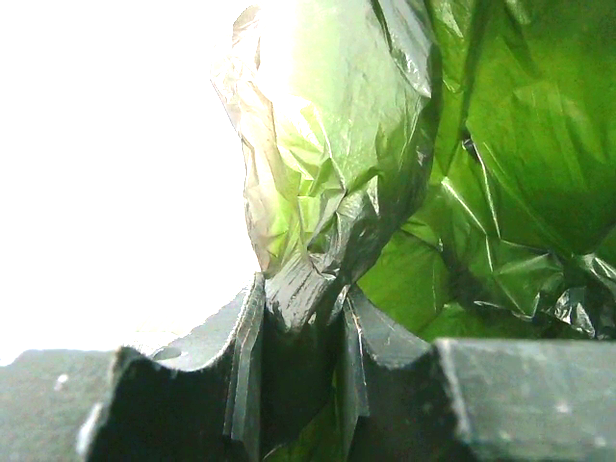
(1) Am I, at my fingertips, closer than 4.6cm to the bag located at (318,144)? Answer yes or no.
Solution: no
